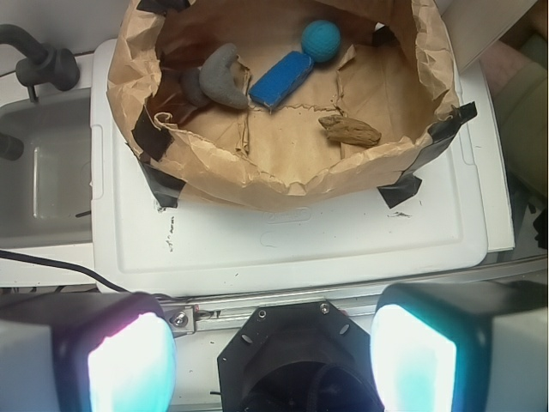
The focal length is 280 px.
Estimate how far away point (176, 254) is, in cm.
30.9
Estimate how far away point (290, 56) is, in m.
0.29
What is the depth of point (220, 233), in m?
0.31
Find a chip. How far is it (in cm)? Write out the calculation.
Pixel: (350, 130)
Edges: (321, 126), (381, 137)
Span in pixels = √((381 - 321)² + (137 - 126)²) = 61 px
True span ≈ 6.2 cm
Distance from the camera = focal length × true span / span in pixels = 280 × 6.2 / 61 = 28.5 cm
